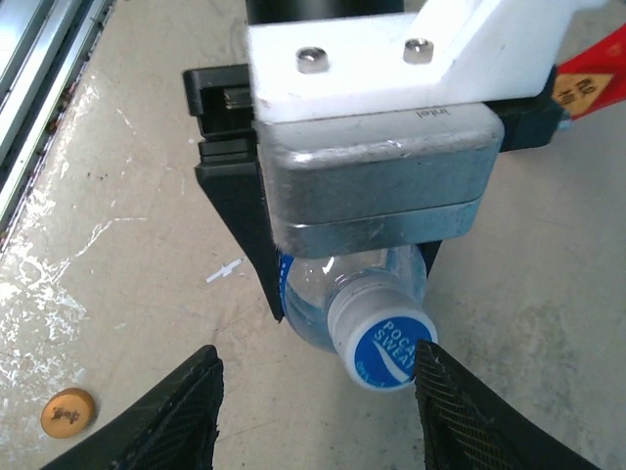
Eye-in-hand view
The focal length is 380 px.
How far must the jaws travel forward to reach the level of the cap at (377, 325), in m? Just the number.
0.015
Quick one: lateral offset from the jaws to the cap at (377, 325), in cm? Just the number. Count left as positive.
-1.6
